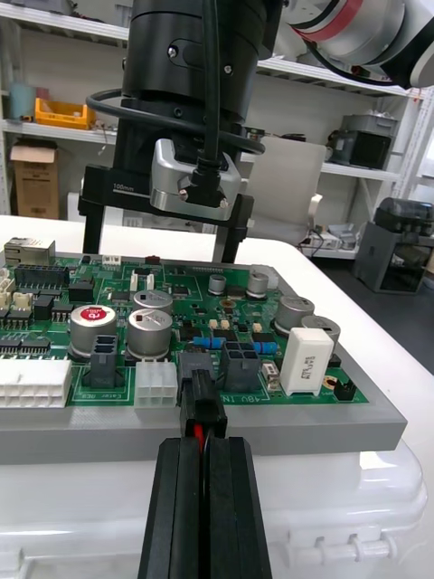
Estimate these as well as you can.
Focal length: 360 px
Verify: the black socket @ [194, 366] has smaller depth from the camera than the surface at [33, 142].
yep

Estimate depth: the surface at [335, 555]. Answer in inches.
about 5.6in

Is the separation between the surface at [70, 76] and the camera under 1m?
nope

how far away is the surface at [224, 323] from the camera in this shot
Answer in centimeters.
about 18.1cm

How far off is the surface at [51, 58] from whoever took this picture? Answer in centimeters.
about 235.2cm

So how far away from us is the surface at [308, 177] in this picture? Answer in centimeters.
about 221.2cm

